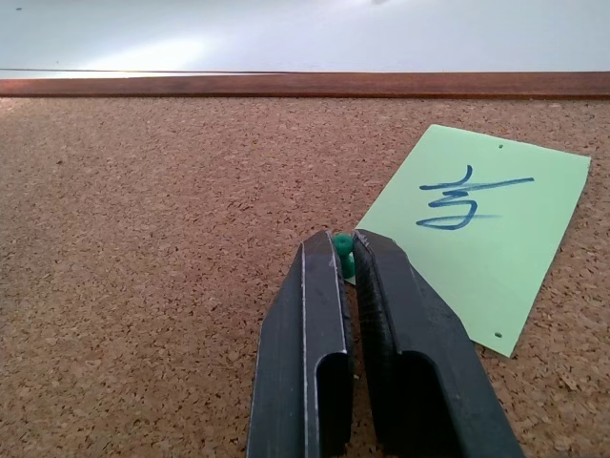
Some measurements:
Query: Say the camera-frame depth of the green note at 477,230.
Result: roughly 111 mm
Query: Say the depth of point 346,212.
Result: roughly 124 mm
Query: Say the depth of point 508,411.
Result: roughly 79 mm
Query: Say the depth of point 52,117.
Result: roughly 207 mm
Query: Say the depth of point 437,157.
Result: roughly 134 mm
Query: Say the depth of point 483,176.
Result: roughly 124 mm
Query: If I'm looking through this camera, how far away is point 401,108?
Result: roughly 158 mm
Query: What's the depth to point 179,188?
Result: roughly 147 mm
